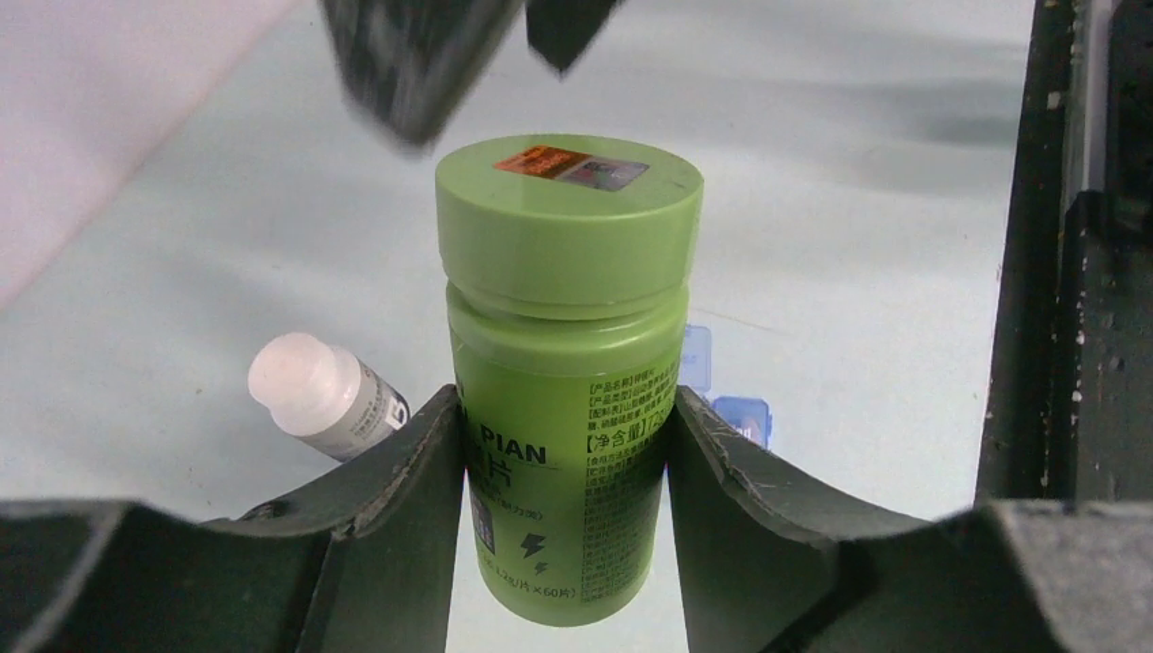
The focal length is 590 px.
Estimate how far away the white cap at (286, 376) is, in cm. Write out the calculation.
Real span ≈ 5.0 cm
Edge pixels: (253, 360), (348, 408)
Apparent span = √((348 − 253)² + (408 − 360)²) = 106 px
Distance = focal length × real span / apparent span = 590 × 5.0 / 106 = 27.8 cm
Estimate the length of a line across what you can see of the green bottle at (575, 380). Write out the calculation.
Real span ≈ 4.4 cm
Edge pixels: (456, 380), (676, 380)
Apparent span = 676 − 456 = 220 px
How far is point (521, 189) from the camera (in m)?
0.098
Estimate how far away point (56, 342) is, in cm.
45.0
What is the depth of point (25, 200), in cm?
48.2
